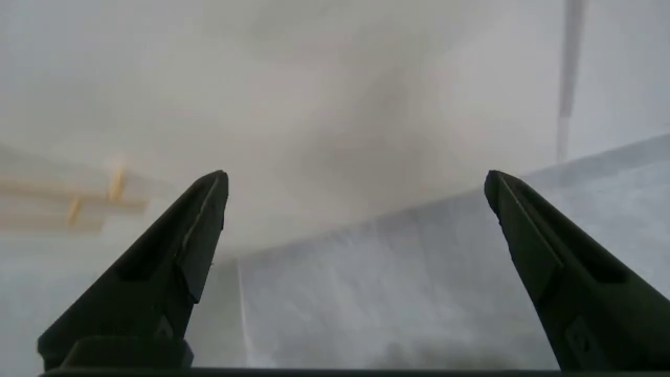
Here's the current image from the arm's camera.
If you stretched a string from point (454, 260) straight to point (525, 331), how long would it be in centimetres? Leave out the unit.
17.1
Find the distance between point (417, 337) and the camera. Use centimetres. Leave out the unit.
72.3
the depth at point (476, 261) in centimetres? Leave out the unit.
67.9
Given point (525, 331) and point (332, 303), return the one closer to the camera.
point (525, 331)
I want to know how far point (454, 260) is from the camera. Use centimetres. Leave out the unit.
70.3
